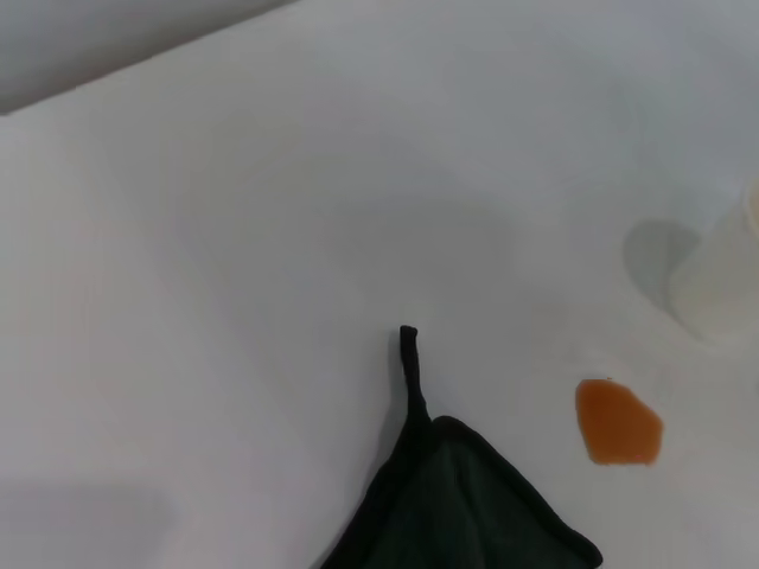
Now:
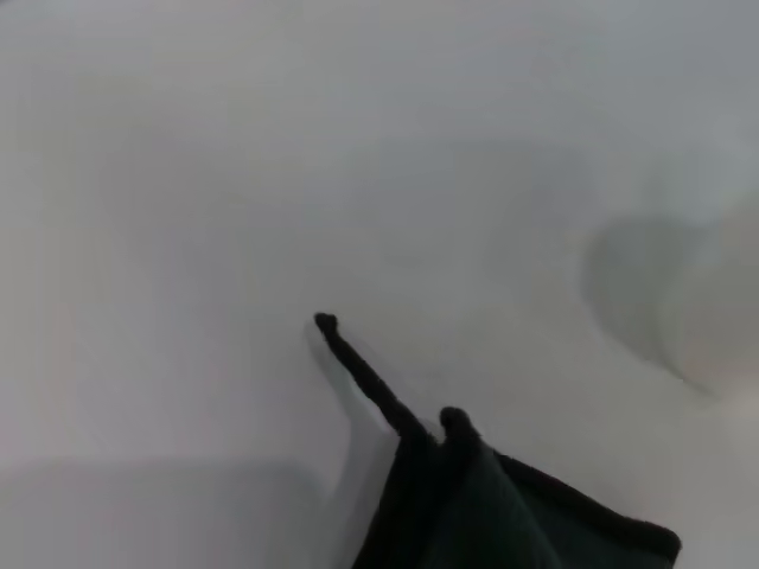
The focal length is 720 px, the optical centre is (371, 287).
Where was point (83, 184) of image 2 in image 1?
[308, 141]
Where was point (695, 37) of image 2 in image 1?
[698, 114]
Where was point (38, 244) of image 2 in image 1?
[283, 172]
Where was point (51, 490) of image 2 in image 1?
[298, 309]
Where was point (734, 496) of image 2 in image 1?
[691, 392]
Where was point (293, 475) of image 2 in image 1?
[432, 329]
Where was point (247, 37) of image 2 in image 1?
[405, 65]
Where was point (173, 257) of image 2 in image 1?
[361, 194]
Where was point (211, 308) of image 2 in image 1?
[384, 228]
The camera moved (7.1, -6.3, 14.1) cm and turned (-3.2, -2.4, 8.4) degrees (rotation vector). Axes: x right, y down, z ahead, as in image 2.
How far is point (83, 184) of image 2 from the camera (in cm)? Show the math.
In image 1: (308, 141)
Lens distortion: small
Corrected for the turn = (308, 141) rotated by (3.2, 2.4, -8.4) degrees = (314, 108)
Parallax in x = 314 - 83 = 231 px
Pixels from centre = 314 - 371 = -57 px
Depth = (focal length * move right - pixels from centre * move ahead) / parallax = (720 * 7.1 - (-57) * 14.1) / 231 = (5112 - (-803.7)) / 231 = 5915.7 / 231 = 25.6 cm
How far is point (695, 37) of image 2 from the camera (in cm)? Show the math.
In image 1: (698, 114)
Lens distortion: small
Corrected for the turn = (698, 114) rotated by (3.2, 2.4, -8.4) degrees = (708, 17)
Parallax in y = 17 - 37 = -20 px
Pixels from centre = 17 - 287 = -270 px
Depth = (focal length * move down - pixels from centre * move ahead) / parallax = (720 * (-6.3) - (-270) * 14.1) / (-20) = (-4536 - (-3807)) / (-20) = -729 / (-20) = 36.5 cm
